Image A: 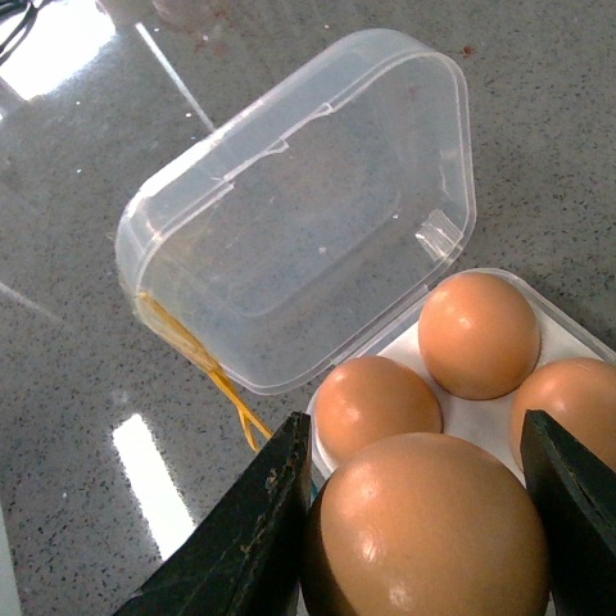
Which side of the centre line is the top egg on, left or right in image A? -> right
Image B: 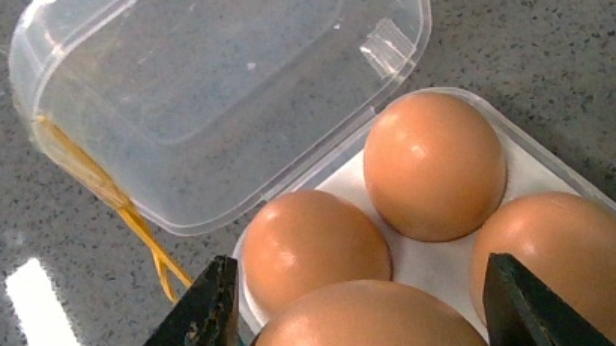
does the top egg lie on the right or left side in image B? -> right
